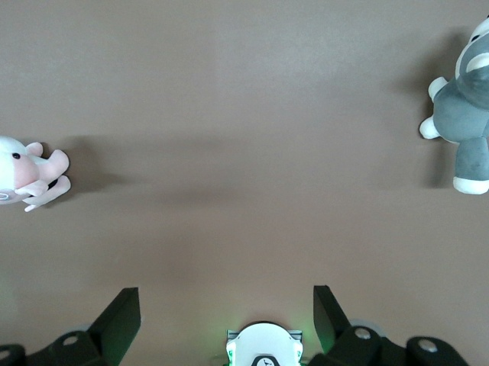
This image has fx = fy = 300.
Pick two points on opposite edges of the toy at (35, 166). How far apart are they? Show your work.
True span ≈ 13.0 cm
Opposite edges: (35, 142), (35, 207)
Span in the image = 207 − 142 = 65 px
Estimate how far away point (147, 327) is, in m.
0.734
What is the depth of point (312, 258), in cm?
66.0
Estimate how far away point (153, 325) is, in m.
0.731
